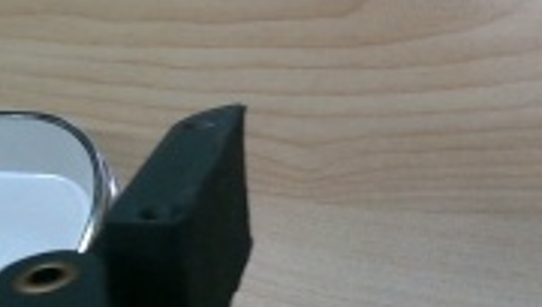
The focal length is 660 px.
How far away does pixel column 200, row 266 sit from the point where this was shot?
A. 3 inches
B. 2 inches
A. 3 inches
What's the distance to pixel column 540, row 13 from the camera position?
A. 5 inches
B. 3 inches
C. 8 inches
C. 8 inches
Find the real distance, not the image one, between pixel column 227, row 79 and pixel column 540, row 13.
A. 4 inches
B. 3 inches
A. 4 inches
From the camera's point of view, is pixel column 477, row 109 or pixel column 227, row 79 farther away?
A. pixel column 227, row 79
B. pixel column 477, row 109
A. pixel column 227, row 79
